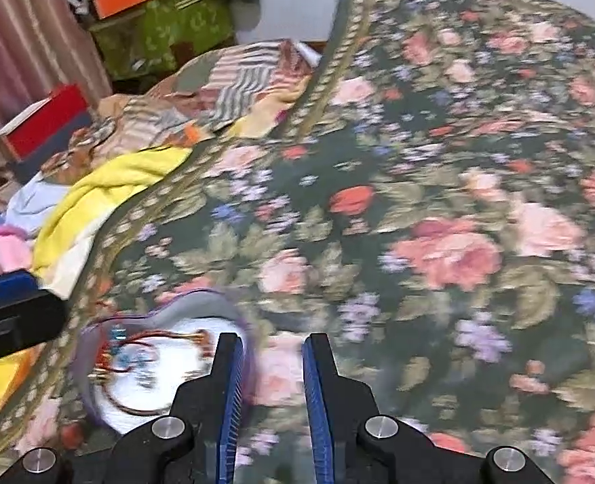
pixel <115, 75> observed depth: 157.2 cm
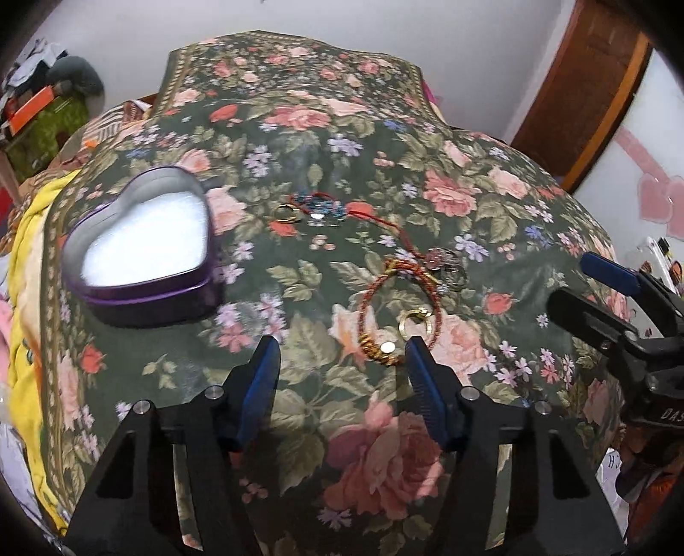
pixel <240, 244> observed depth: 15.2 cm
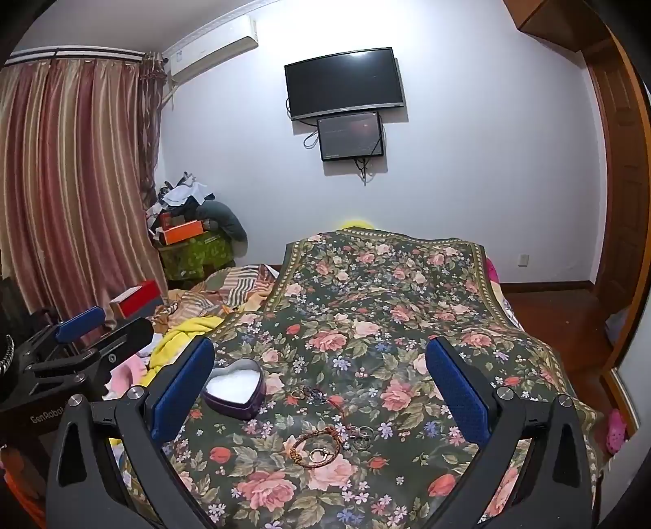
pixel <148, 151> observed depth: 166.7 cm
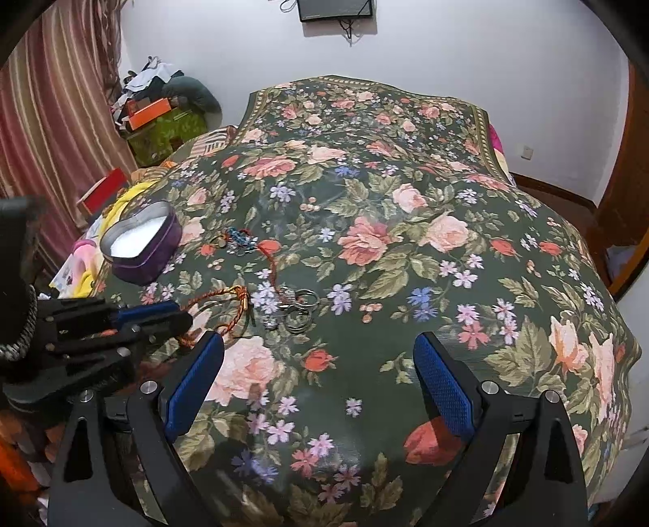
pixel <508, 258> observed depth: 13.2 cm
